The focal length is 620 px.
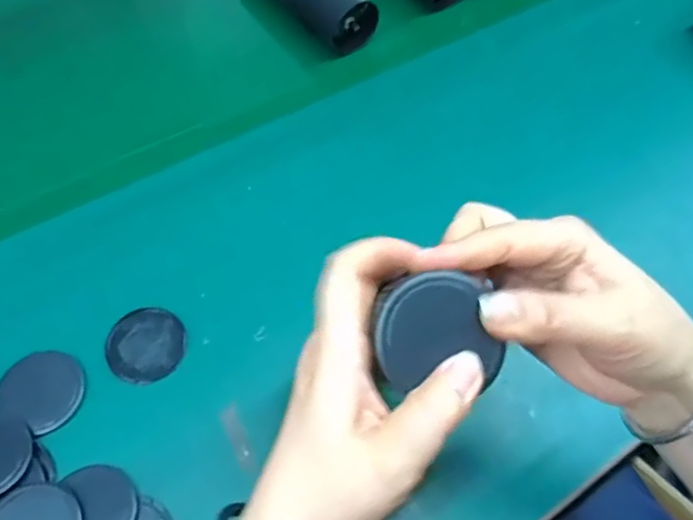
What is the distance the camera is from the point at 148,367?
15.67 inches

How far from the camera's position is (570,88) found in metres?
0.61

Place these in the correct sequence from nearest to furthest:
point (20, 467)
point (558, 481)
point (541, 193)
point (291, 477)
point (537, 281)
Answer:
point (291, 477), point (537, 281), point (20, 467), point (558, 481), point (541, 193)

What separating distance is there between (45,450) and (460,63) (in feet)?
1.62

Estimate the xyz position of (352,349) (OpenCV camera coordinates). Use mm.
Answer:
(2, 36, 256)

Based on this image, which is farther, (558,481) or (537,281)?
(558,481)

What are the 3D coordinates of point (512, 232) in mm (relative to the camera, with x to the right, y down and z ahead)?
(72, -13, 272)

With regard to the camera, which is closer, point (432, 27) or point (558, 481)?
point (558, 481)

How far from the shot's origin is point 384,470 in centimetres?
23.7

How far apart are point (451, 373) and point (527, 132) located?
42.1 cm

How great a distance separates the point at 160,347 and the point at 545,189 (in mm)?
386

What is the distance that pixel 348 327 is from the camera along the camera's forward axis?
0.26m

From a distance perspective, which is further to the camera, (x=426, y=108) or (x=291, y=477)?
(x=426, y=108)

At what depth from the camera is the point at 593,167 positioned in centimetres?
59.0

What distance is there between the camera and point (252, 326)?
42.1 centimetres

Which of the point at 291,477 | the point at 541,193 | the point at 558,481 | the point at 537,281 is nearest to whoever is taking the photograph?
the point at 291,477

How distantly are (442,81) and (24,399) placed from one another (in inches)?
18.27

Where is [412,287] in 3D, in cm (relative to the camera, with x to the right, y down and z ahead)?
(2.7, 1.1, 25.7)

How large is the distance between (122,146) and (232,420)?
66.85 inches

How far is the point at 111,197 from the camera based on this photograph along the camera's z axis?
1.701ft

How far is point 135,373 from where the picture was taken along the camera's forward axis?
0.40 meters

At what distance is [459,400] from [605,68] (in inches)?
19.14

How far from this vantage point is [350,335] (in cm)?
25.7
